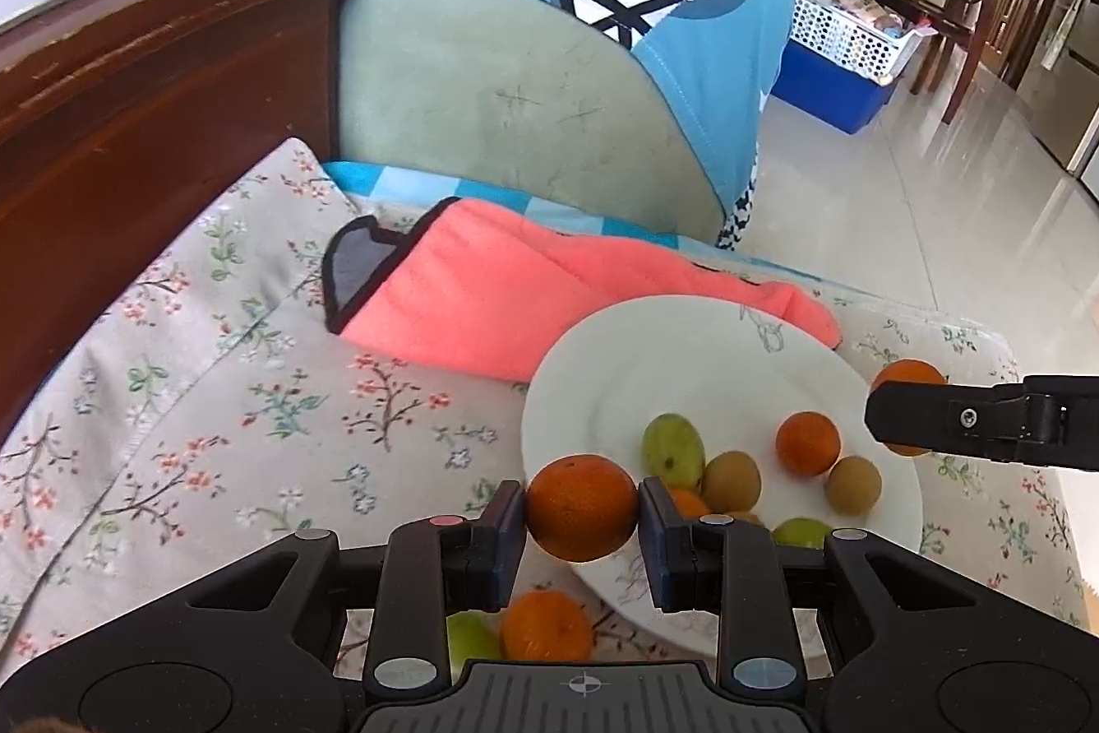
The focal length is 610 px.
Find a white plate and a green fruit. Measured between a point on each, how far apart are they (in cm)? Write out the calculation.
White plate: pixel (725, 366), depth ≈ 33.1 cm
Green fruit: pixel (670, 444), depth ≈ 26.0 cm
Difference across the image ≈ 5.1 cm
Depth difference = 33.1 − 26.0 = 7.1 cm
Distance = √(difference across the image² + depth difference²) = √(5.1² + 7.1²) = 8.7 cm
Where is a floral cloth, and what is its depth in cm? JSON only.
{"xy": [205, 425], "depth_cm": 25.1}
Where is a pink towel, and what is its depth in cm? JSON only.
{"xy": [487, 288], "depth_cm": 31.7}
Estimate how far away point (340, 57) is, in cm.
41.5
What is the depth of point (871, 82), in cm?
149.0
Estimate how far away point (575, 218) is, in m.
0.44
